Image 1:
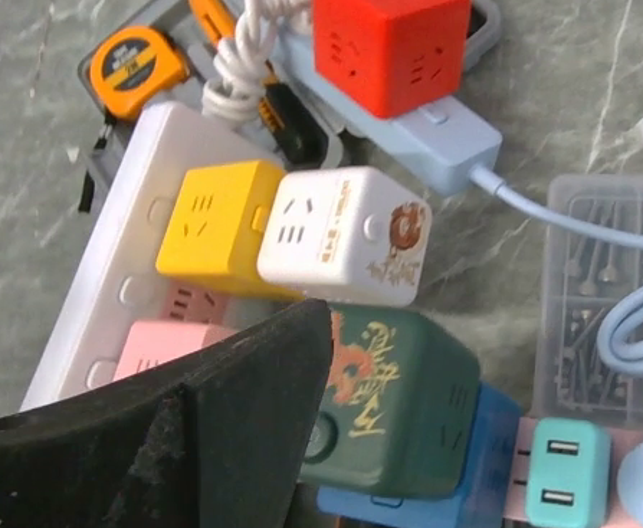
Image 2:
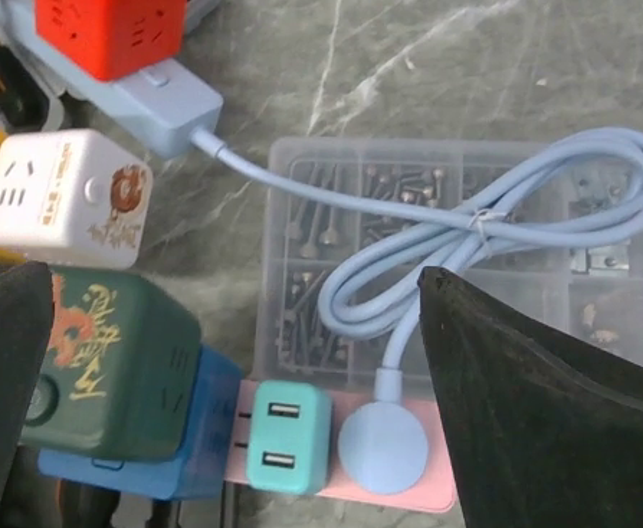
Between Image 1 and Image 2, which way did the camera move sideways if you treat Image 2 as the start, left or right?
Left.

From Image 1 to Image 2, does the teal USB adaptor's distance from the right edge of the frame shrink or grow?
Grow.

